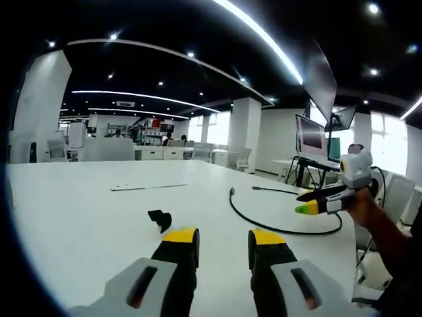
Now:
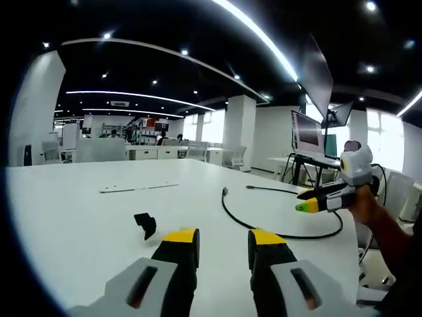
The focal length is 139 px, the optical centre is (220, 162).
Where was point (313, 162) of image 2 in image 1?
[316, 164]
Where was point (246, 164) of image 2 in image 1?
[250, 166]
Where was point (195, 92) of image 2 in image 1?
[201, 93]
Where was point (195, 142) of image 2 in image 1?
[200, 144]
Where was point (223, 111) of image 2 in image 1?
[228, 113]
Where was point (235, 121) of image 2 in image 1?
[240, 123]
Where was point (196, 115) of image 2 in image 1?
[201, 117]
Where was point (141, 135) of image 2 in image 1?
[146, 135]
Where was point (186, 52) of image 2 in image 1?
[192, 54]
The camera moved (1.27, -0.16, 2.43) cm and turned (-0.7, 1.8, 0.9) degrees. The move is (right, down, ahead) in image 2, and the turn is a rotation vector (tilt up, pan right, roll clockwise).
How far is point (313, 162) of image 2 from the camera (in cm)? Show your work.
Same point in image 1: (316, 164)
Lens distortion: too large to triangulate
Depth: about 52.9 cm
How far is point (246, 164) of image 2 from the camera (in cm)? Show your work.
Same point in image 1: (250, 166)
Lens distortion: small
With the camera's turn undone = (250, 166) rotated by (0.7, -1.8, -0.9) degrees = (245, 164)
Disparity in x = 245 - 246 = -1 px, too small to triangulate
Depth: about 475.7 cm
